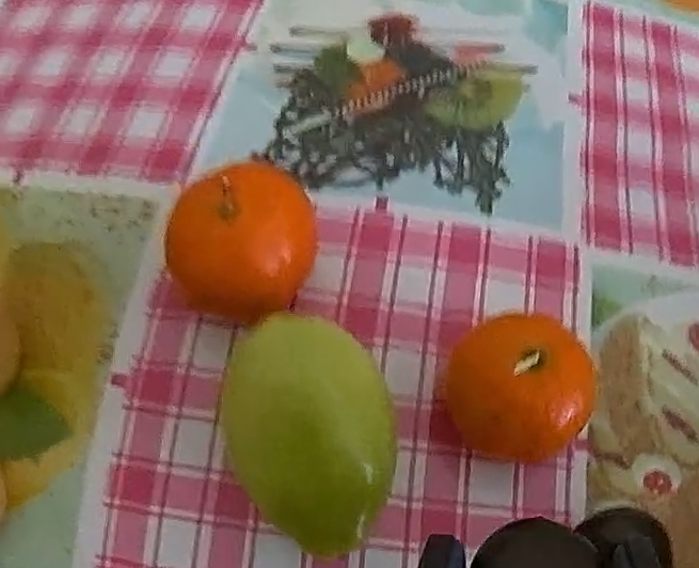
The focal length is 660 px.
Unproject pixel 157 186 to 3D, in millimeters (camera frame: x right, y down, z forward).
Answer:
(-60, -31, 195)

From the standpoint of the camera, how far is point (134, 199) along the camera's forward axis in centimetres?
19.3

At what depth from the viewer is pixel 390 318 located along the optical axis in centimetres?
17.6

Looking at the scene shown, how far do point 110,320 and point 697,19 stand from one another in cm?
25.6

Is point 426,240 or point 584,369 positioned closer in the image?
point 584,369

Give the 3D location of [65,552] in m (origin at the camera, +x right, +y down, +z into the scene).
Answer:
(-0.076, 0.063, 0.147)

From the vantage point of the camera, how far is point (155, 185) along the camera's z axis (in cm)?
19.5

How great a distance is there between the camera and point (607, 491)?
15.5cm

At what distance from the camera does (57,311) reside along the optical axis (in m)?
0.176

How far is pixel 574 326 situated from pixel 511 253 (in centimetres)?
2.8

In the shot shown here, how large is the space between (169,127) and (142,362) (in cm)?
7.8

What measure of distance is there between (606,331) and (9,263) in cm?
18.0

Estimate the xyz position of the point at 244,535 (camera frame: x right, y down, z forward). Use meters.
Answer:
(-0.028, 0.059, 0.150)

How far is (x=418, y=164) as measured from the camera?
20.0 centimetres

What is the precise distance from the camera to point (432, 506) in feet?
0.504

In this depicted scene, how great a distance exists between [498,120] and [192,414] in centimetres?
13.2

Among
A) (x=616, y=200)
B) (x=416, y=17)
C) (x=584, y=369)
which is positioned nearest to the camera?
(x=584, y=369)

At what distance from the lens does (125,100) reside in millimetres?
211

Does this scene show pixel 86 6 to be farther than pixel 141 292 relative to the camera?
Yes

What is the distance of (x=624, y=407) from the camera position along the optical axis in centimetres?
16.5

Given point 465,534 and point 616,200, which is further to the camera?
point 616,200

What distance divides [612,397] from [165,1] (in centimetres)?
21.4

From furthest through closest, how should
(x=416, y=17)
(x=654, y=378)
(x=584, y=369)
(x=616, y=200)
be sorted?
(x=416, y=17), (x=616, y=200), (x=654, y=378), (x=584, y=369)
